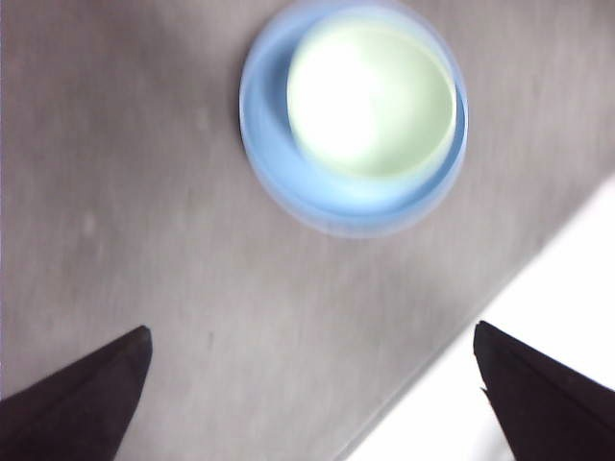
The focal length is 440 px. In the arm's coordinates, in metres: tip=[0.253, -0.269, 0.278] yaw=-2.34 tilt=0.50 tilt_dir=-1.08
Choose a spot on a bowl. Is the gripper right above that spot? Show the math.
Bowl: at (372, 99)
Spot straight below the gripper: (268, 298)
Gap right in the image ≈ 0.092 m
Gap up in the image ≈ 0.177 m
Image right, in the arm's axes = (cos(yaw), sin(yaw)) = (cos(-2.34), sin(-2.34)) = (-0.696, -0.718)
Image up, in the arm's axes = (-sin(yaw), cos(yaw)) = (0.718, -0.696)
Move = gap right × image right + gap up × image up = 0.092 × (-0.696, -0.718) + 0.177 × (0.718, -0.696) = (0.063, -0.189) m
Goal = tip + move = (0.253, -0.269) + (0.063, -0.189) = (0.316, -0.458) m
Distance to move = √(0.063² + (-0.189)²) = 0.199 m
Lined up (within 0.02 m)? 0.199 ≥ 0.02, so no
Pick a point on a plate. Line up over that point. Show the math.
Plate: at (279, 163)
Spot straight below the gripper: (268, 298)
Gap right in the image ≈ 0.008 m
Gap up in the image ≈ 0.114 m
Image right, in the arm's axes = (cos(yaw), sin(yaw)) = (cos(-2.34), sin(-2.34)) = (-0.696, -0.718)
Image up, in the arm's axes = (-sin(yaw), cos(yaw)) = (0.718, -0.696)
Move = gap right × image right + gap up × image up = 0.008 × (-0.696, -0.718) + 0.114 × (0.718, -0.696) = (0.076, -0.085) m
Goal = tip + move = (0.253, -0.269) + (0.076, -0.085) = (0.329, -0.354) m
Distance to move = √(0.076² + (-0.085)²) = 0.114 m
Lined up before moving (within 0.02 m)? 0.114 ≥ 0.02, so no
